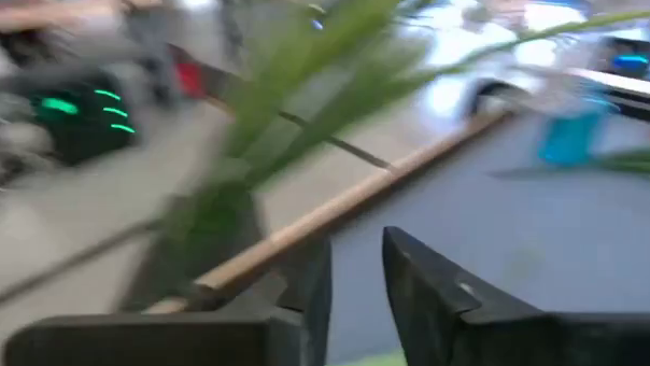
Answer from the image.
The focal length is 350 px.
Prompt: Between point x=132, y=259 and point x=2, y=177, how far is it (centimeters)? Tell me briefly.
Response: Point x=132, y=259 lies at a distance from point x=2, y=177 of about 128.2cm.

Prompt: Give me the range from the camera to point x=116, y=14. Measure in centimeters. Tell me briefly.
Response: Point x=116, y=14 sits 244.5cm from the camera.

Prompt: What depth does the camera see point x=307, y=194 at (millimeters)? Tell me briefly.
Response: The estimated depth of point x=307, y=194 from the camera is 1890mm.

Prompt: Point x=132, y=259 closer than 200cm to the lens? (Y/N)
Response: Y

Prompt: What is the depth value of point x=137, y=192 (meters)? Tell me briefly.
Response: Point x=137, y=192 is at a depth of 1.979m.

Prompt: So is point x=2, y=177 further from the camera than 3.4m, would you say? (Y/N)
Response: N

